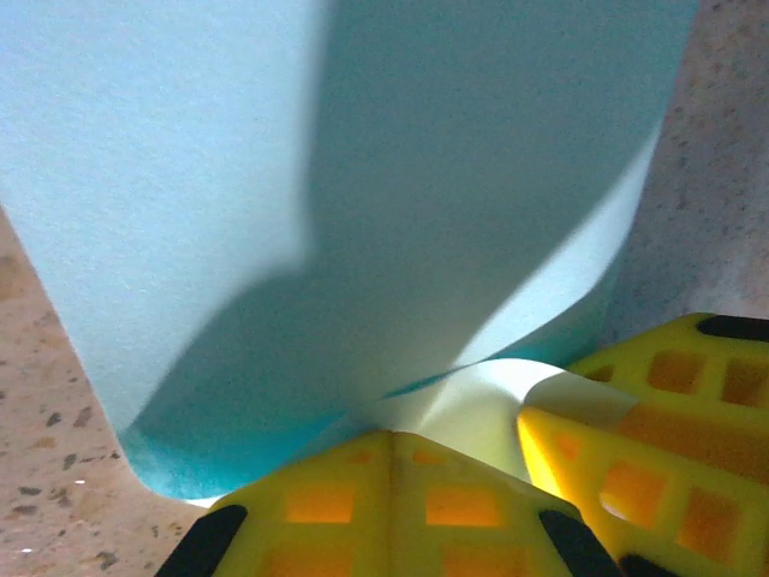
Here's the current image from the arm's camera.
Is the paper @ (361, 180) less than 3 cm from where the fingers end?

no

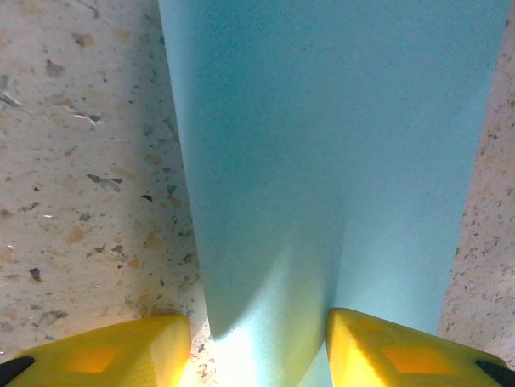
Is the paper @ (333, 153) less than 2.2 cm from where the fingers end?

no

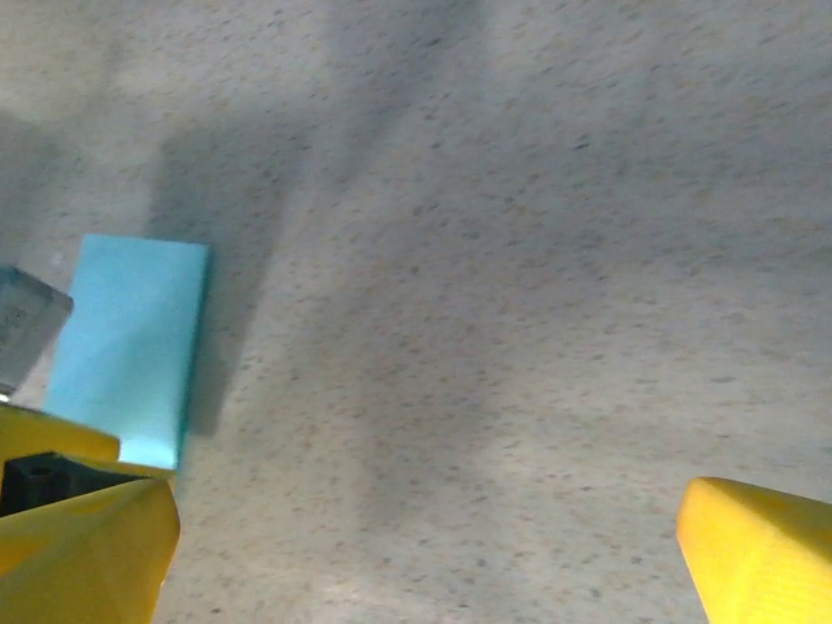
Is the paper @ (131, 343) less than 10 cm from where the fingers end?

no

